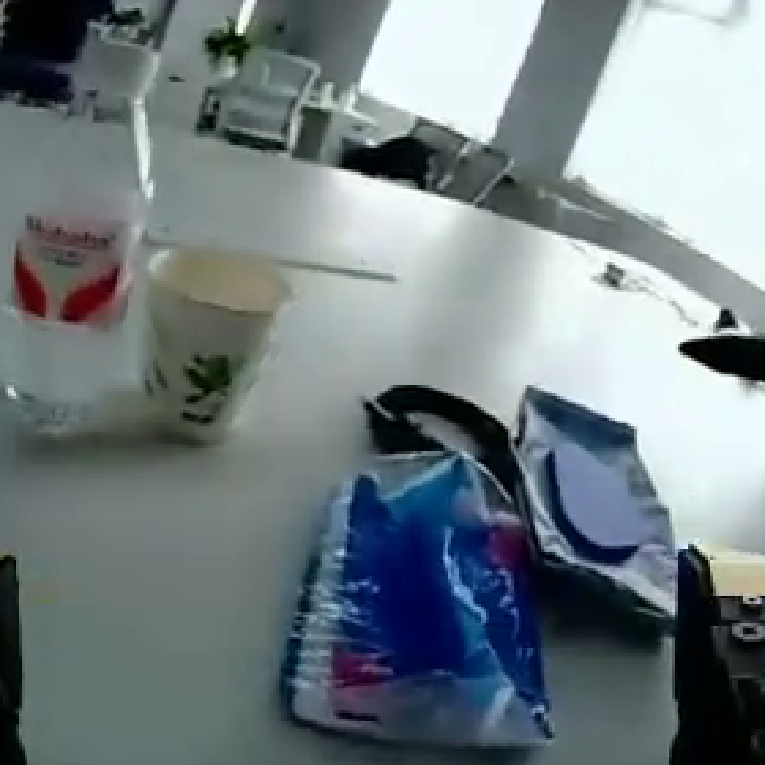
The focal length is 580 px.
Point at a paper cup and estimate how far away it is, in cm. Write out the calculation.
Pixel: (214, 282)
Endpoints: (192, 437), (225, 254)
Size in pixels = sqrt((225 - 192)^2 + (437 - 254)^2) = 186 px
Actual size ≈ 9.6 cm
Depth = focal length * actual size / size in pixels = 580 * 9.6 / 186 = 29.9 cm
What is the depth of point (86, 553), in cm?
19.6
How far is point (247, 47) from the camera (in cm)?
322.5
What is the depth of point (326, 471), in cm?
29.7
